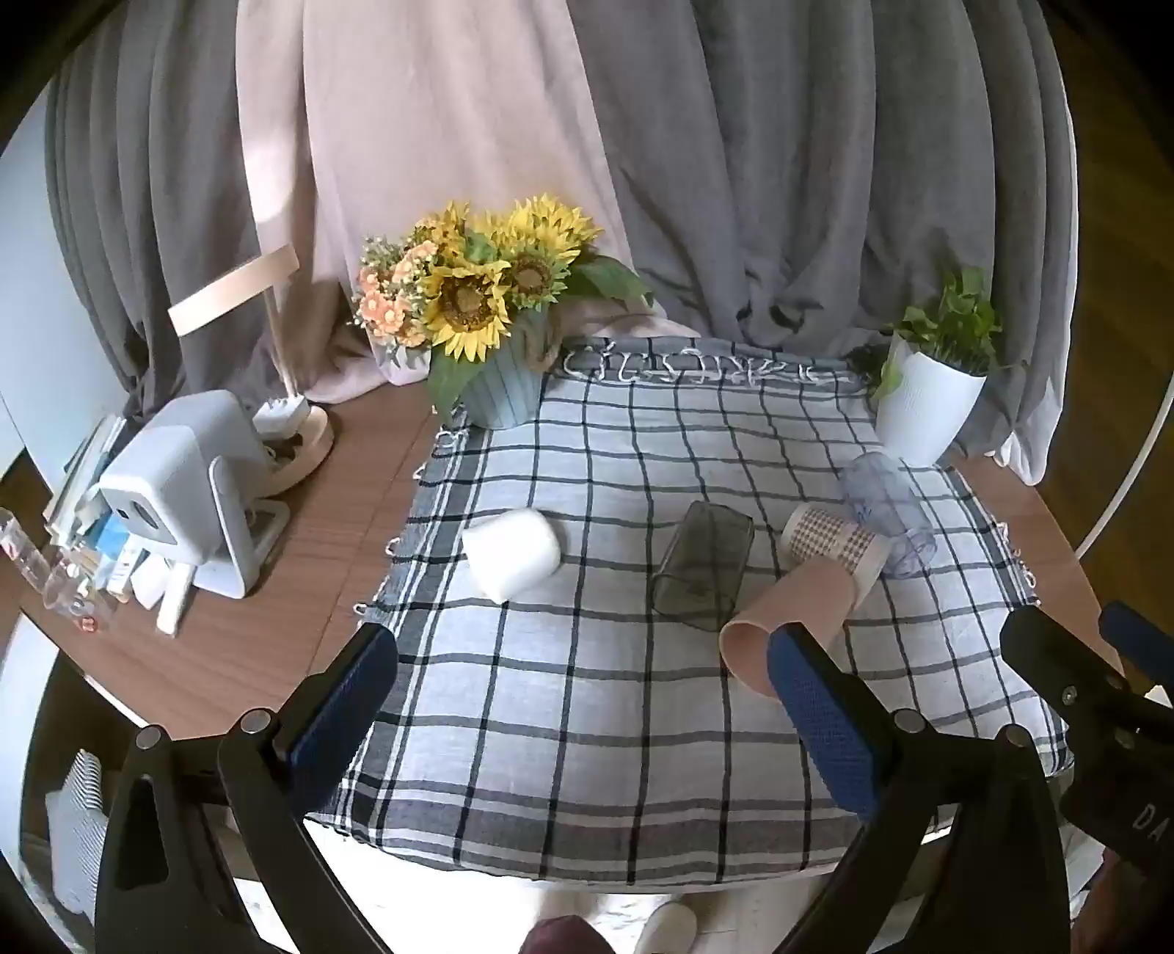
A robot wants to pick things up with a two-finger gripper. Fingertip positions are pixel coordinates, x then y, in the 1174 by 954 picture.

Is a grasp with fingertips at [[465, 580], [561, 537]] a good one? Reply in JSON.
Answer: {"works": true}

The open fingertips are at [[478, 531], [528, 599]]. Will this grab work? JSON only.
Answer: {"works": true}

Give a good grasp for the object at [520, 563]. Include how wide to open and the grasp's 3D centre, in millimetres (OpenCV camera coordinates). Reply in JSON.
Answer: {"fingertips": [[464, 573], [564, 542]], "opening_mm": 89, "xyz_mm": [-57, 50, 374]}

